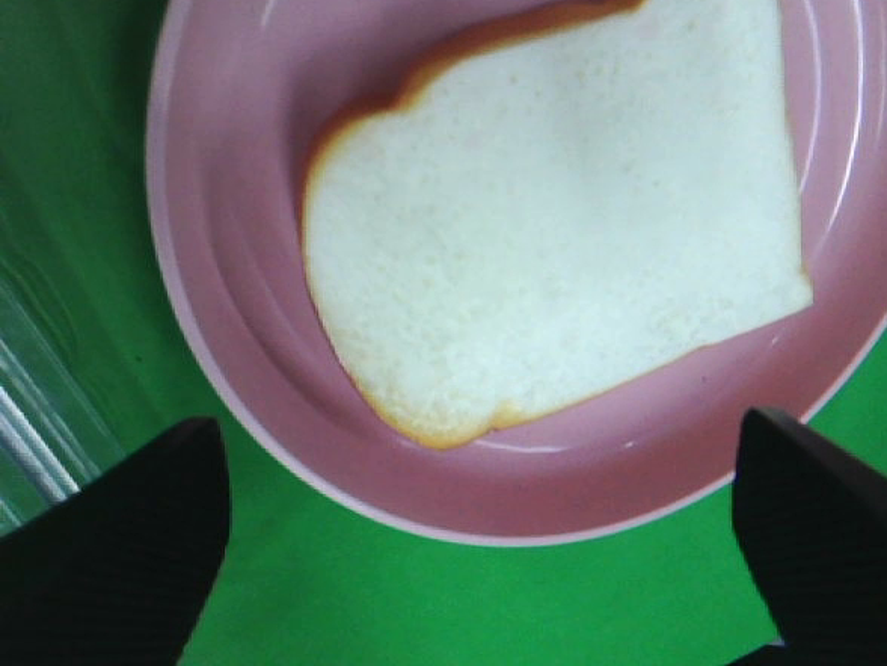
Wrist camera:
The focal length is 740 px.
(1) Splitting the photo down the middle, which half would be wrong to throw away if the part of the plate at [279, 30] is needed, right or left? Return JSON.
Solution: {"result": "left"}
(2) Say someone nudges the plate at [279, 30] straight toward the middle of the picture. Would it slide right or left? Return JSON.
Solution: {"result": "right"}
